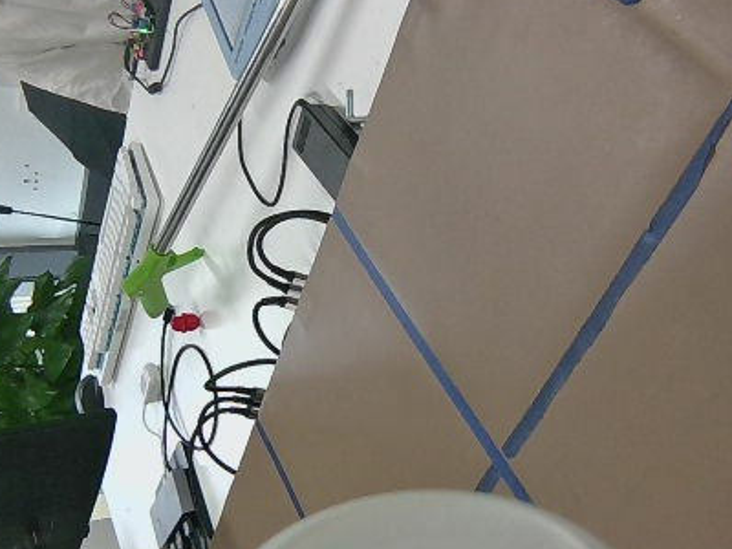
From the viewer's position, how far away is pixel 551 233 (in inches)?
17.70

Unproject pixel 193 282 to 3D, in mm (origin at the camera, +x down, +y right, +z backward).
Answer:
(11, -222, -1090)

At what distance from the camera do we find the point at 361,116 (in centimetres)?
73.1

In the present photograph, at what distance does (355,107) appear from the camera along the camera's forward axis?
0.737 metres

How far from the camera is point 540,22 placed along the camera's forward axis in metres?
0.449

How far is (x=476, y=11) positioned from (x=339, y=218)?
0.196 m

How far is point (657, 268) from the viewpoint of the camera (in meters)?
0.394

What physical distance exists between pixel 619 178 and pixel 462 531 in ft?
1.015

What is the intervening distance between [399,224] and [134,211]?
720 millimetres

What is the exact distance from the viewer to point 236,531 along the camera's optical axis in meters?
0.829

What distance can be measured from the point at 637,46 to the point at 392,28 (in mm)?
321

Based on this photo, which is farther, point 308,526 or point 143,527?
point 143,527

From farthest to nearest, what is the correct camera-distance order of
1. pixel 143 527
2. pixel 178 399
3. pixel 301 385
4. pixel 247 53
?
pixel 143 527, pixel 178 399, pixel 247 53, pixel 301 385

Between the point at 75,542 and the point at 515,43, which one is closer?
the point at 515,43

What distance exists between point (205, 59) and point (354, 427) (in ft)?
1.821

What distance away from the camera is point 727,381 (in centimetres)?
36.6

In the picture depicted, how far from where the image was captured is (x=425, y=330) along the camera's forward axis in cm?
54.9

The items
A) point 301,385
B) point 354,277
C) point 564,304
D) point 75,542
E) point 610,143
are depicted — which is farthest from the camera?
point 75,542

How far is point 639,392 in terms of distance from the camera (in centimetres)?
40.6

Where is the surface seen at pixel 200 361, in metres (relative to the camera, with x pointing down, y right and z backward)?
(0.111, -0.212, -1.085)

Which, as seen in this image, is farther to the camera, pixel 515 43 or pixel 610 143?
pixel 515 43

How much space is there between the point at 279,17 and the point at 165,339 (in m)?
0.570

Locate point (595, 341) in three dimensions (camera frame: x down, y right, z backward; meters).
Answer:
(0.034, 0.115, -0.429)
